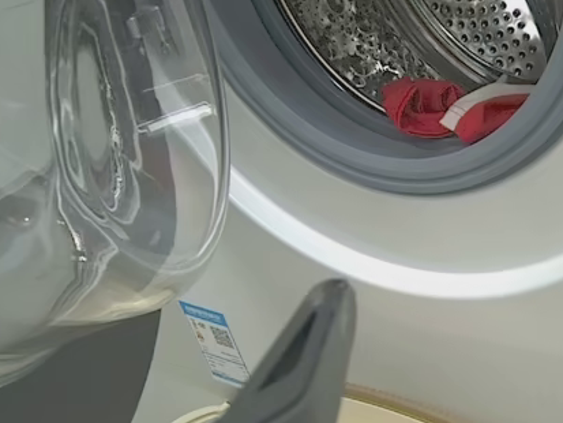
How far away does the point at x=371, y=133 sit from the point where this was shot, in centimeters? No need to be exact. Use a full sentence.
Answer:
The camera sees the point at x=371, y=133 at a depth of 50 centimeters.
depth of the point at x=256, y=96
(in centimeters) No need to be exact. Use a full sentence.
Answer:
Relative to the camera, the point at x=256, y=96 sits at a depth of 51 centimeters.
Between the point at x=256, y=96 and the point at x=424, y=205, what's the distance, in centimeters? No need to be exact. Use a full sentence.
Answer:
A string stretched from the point at x=256, y=96 to the point at x=424, y=205 would measure 15 centimeters.
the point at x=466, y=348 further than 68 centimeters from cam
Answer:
nope
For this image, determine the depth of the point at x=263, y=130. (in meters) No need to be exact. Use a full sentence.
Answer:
From where the picture was taken, the point at x=263, y=130 is about 0.52 meters away.
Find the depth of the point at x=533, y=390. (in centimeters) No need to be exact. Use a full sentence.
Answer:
The point at x=533, y=390 appears at a camera distance of 44 centimeters.
